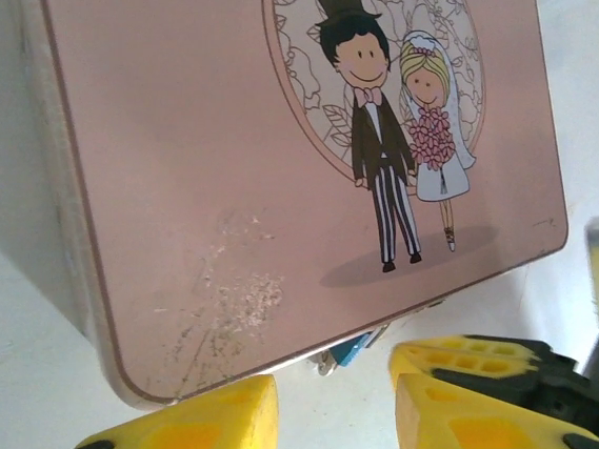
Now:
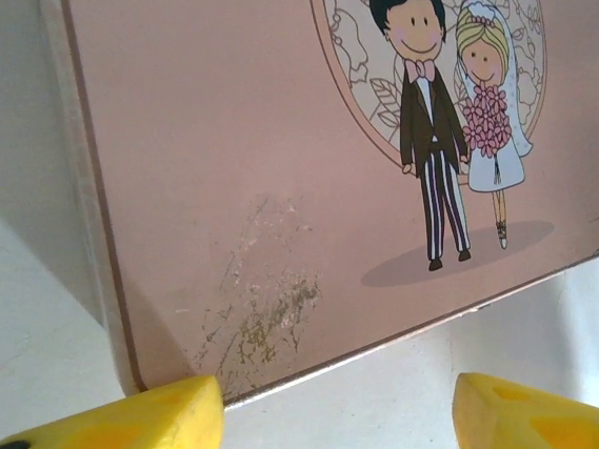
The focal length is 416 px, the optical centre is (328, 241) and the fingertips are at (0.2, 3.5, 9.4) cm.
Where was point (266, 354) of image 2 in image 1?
[236, 348]
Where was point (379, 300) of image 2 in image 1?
[337, 298]
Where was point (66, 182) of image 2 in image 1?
[47, 199]
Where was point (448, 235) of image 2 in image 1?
[400, 240]
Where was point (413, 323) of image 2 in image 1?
[369, 319]
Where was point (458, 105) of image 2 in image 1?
[404, 125]
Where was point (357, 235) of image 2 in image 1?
[315, 242]
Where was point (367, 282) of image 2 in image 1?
[326, 283]
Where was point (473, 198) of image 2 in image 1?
[421, 206]
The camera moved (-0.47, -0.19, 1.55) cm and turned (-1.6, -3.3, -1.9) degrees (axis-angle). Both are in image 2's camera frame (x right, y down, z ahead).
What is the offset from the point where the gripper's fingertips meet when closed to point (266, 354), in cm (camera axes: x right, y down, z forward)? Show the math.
In image 1: (236, 348)
Lens distortion: small
With the camera's turn undone = (236, 348) rotated by (1.6, 3.3, 1.9) degrees = (258, 332)
Disparity in y = 332 - 354 = -22 px
Pixels from centre = 332 - 241 = 91 px
Depth = (focal length * move down - pixels from centre * move ahead) / disparity = (416 * (-0.19) - 91 * 1.55) / (-22) = (-79.04 - 141.05) / (-22) = -220.09 / (-22) = 10.0 cm
Right of the camera = (x - centre x) * depth / focal length = (266 - 328) * 10.0 / 416 = -1.5 cm
Down from the camera = (y - centre y) * depth / focal length = (354 - 241) * 10.0 / 416 = 2.7 cm
Offset = (right, down, depth) - fingertips = (-1.5, 2.7, 10.0) - (0.2, 3.5, 9.4) = (-1.7, -0.8, 0.6) cm
Between the fingers? maybe
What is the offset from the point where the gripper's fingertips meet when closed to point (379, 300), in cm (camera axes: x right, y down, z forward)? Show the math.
In image 1: (337, 298)
Lens distortion: small
With the camera's turn undone = (337, 298) rotated by (1.6, 3.3, 1.9) degrees = (359, 287)
Disparity in x = 359 - 379 = -20 px
Pixels from centre = 359 - 328 = 31 px
Depth = (focal length * move right - pixels from centre * move ahead) / disparity = (416 * (-0.47) - 31 * 1.55) / (-20) = (-195.52 - 48.05) / (-20) = -243.57 / (-20) = 12.2 cm
Right of the camera = (x - centre x) * depth / focal length = (379 - 328) * 12.2 / 416 = 1.5 cm
Down from the camera = (y - centre y) * depth / focal length = (300 - 241) * 12.2 / 416 = 1.7 cm
Offset = (right, down, depth) - fingertips = (1.5, 1.7, 12.2) - (0.2, 3.5, 9.4) = (1.3, -1.8, 2.8) cm
Between the fingers? no
